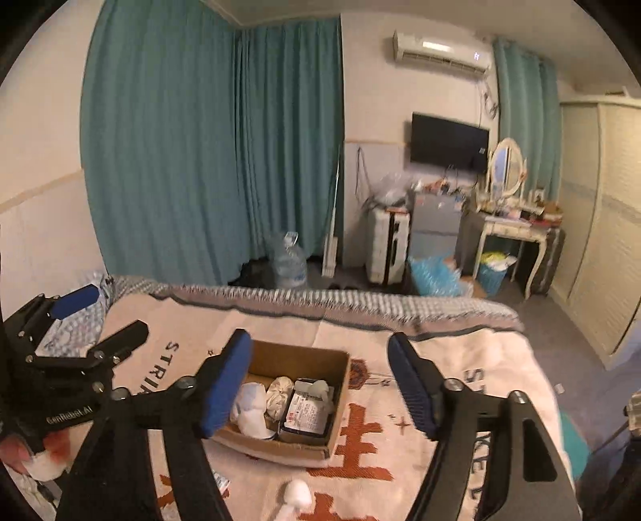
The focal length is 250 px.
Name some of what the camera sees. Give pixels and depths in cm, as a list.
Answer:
- cardboard box (320, 451): 25.0 cm

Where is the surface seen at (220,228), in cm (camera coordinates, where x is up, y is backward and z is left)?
(31.0, -178.8, 77.4)

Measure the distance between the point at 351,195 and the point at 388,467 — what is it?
203.7 centimetres

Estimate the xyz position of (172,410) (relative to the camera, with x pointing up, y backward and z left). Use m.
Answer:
(-0.049, -0.064, 0.051)

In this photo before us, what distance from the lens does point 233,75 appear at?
1.578 m

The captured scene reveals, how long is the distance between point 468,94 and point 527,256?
1593 mm

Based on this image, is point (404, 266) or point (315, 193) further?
point (315, 193)

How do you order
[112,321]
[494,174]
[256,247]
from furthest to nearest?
1. [256,247]
2. [494,174]
3. [112,321]

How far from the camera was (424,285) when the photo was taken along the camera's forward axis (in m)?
1.462

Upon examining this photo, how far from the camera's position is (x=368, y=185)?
6.601ft

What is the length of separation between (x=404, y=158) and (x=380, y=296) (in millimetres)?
1621

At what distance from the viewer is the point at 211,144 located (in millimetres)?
1521

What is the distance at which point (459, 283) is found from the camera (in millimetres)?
1447

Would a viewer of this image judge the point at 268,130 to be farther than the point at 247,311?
Yes

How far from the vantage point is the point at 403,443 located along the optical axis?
1.098ft

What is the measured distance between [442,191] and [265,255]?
1.732 meters

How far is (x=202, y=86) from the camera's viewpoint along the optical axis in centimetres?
122.5

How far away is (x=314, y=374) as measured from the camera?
1.433ft
